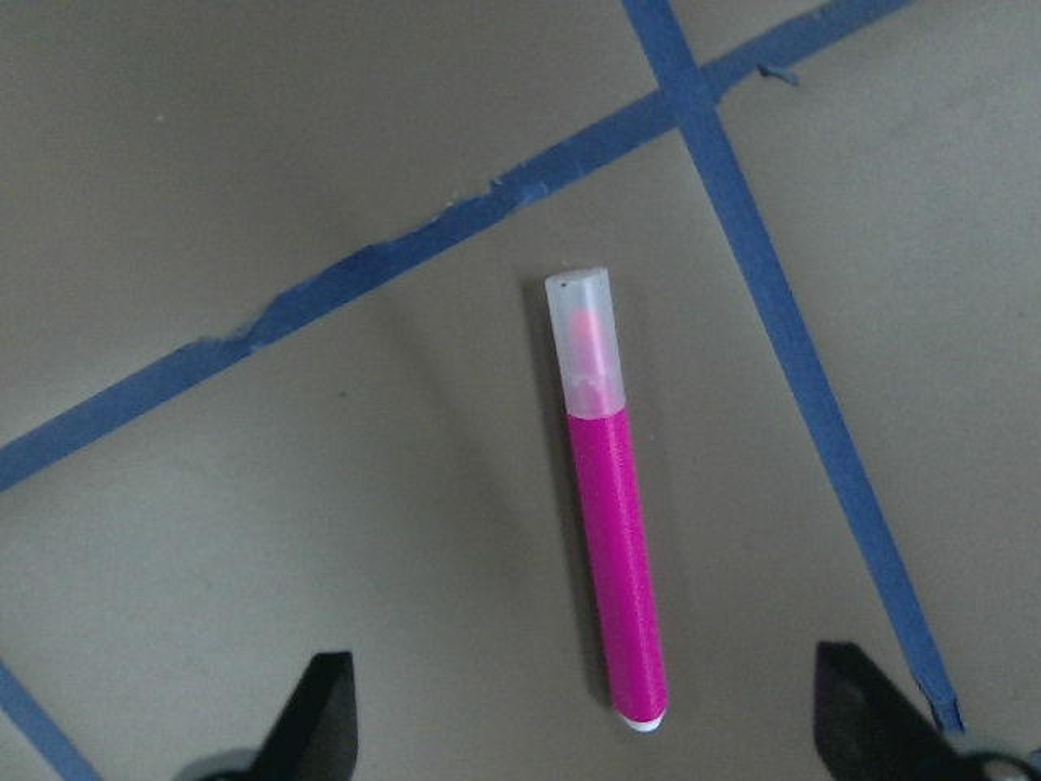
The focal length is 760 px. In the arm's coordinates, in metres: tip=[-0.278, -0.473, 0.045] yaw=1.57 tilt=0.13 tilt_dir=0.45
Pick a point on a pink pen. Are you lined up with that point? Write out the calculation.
Pink pen: at (579, 293)
Spot straight below the gripper: (555, 553)
Offset right in the picture ≈ 0.005 m
Offset up in the picture ≈ 0.074 m
Picture right, in the arm's axes = (cos(yaw), sin(yaw)) = (cos(1.57), sin(1.57)) = (0.001, 1.000)
Picture up, in the arm's axes = (-sin(yaw), cos(yaw)) = (-1.000, 0.001)
Move = offset right * picture right + offset up * picture up = 0.005 * (0.001, 1.000) + 0.074 * (-1.000, 0.001) = (-0.074, 0.005) m
New position = tip + move = (-0.278, -0.473) + (-0.074, 0.005) = (-0.352, -0.468) m
Length of the move = sqrt((-0.074)^2 + 0.005^2) = 0.074 m
Lined up (within 0.02 m)? 0.074 >= 0.02, so no
